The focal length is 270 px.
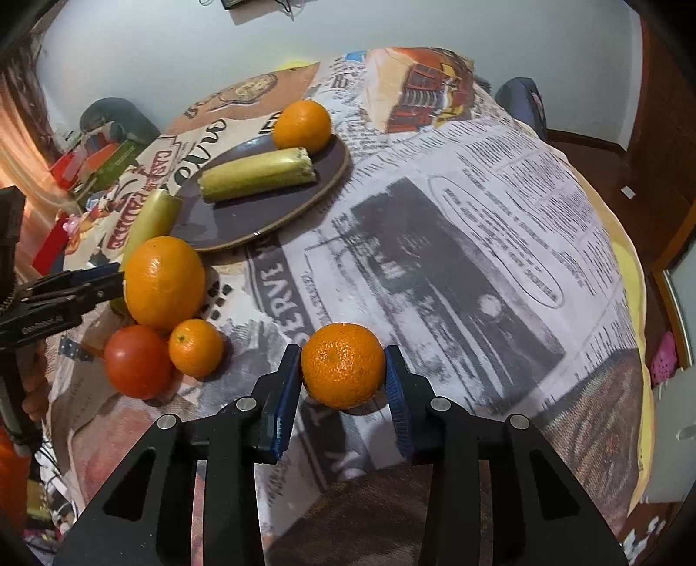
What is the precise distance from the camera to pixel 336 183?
212 millimetres

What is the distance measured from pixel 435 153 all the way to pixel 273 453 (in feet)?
0.80

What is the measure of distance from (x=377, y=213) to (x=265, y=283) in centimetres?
9.2

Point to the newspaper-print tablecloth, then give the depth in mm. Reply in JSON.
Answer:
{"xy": [479, 209], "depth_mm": 169}

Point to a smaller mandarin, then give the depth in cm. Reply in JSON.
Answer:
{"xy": [196, 347], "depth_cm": 12.9}

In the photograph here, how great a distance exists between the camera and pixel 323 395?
3.95 inches

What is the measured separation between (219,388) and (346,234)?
0.426ft

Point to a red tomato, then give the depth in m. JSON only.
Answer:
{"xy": [137, 362], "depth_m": 0.118}

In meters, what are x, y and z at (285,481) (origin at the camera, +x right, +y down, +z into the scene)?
(-0.026, 0.094, 0.105)

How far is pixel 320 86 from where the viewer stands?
366 mm

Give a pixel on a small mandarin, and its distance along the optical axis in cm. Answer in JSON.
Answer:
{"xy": [342, 365], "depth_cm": 9.9}

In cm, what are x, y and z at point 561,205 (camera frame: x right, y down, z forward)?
(18.0, -6.7, 15.5)

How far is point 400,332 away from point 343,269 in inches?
2.16

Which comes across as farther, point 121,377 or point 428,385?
point 121,377

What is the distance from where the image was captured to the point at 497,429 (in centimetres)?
6.3

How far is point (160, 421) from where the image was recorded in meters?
0.06

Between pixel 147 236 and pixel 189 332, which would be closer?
pixel 189 332

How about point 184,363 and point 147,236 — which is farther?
point 147,236

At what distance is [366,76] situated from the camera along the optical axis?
333 millimetres

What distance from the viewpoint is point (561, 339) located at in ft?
0.34

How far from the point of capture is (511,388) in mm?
104
